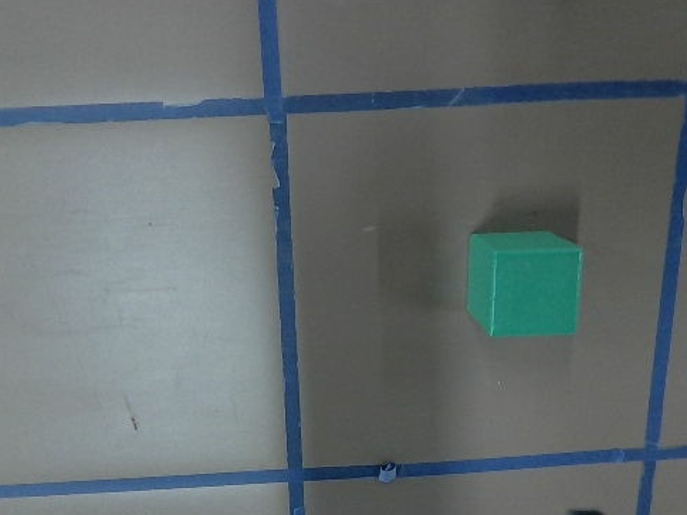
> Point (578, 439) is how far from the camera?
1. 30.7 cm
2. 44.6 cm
2. 44.6 cm
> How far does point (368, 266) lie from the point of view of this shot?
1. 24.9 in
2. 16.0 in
2. 16.0 in
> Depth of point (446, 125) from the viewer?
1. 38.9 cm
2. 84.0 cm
1. 38.9 cm
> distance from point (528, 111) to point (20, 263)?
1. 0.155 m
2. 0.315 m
2. 0.315 m
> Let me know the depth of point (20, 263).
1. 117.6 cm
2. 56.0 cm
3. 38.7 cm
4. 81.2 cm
3. 38.7 cm
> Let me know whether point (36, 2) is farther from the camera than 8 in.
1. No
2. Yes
2. Yes
